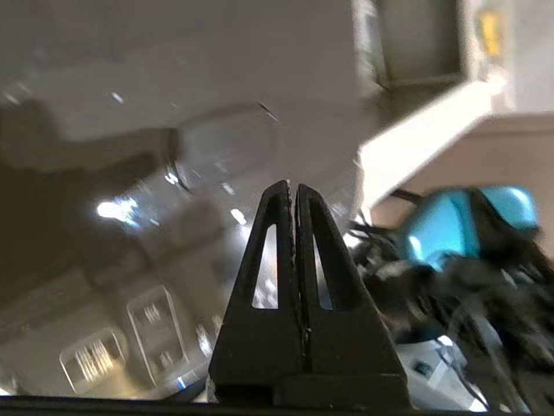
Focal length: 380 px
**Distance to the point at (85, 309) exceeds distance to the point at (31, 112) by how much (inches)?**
roughly 0.9 inches

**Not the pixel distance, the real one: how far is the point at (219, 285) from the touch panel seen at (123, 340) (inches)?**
roughly 2.2 inches

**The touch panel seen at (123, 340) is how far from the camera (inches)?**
roughly 6.7 inches

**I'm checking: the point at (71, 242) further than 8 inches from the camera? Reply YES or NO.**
NO

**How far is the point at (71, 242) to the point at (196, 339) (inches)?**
roughly 3.3 inches

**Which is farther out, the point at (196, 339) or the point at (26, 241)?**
the point at (196, 339)

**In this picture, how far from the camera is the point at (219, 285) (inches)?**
roughly 8.0 inches

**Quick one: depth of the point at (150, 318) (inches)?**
roughly 7.0 inches

